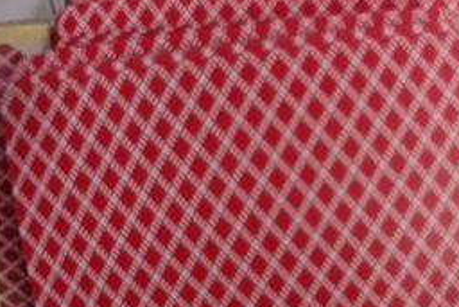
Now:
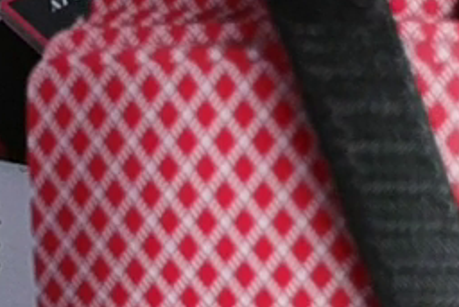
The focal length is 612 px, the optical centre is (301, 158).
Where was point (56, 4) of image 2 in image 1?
out of view
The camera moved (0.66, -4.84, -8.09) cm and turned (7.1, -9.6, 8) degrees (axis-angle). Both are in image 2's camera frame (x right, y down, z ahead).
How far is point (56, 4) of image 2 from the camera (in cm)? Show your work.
Match in image 1: out of view, so can't triangulate
Depth ≈ 20.2 cm
